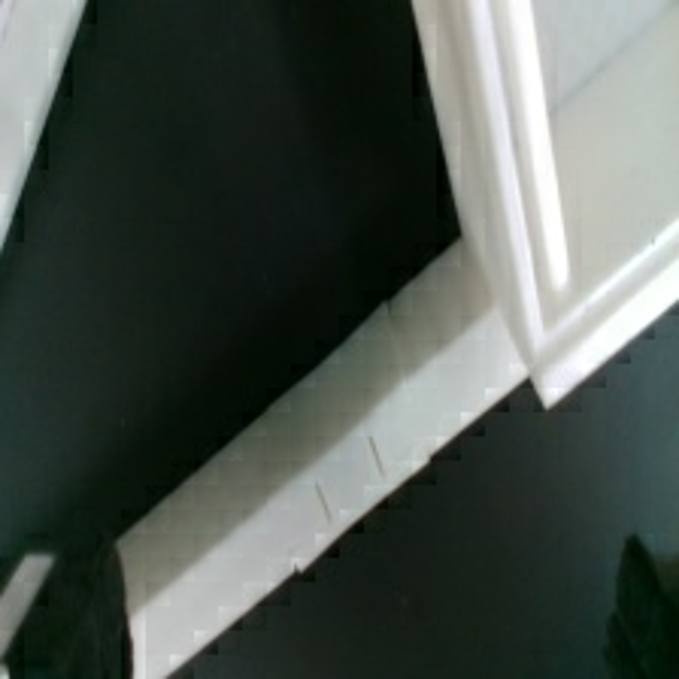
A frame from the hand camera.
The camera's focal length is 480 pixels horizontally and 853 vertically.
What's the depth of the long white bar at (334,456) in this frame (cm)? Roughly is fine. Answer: Around 16 cm.
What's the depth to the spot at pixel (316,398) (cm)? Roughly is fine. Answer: Around 17 cm.
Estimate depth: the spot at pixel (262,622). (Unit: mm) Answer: Around 214 mm.
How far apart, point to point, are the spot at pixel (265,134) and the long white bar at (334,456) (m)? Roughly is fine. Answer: Around 0.06 m.
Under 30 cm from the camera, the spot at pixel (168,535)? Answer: Yes.
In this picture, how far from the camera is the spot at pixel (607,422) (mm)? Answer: Around 208 mm.
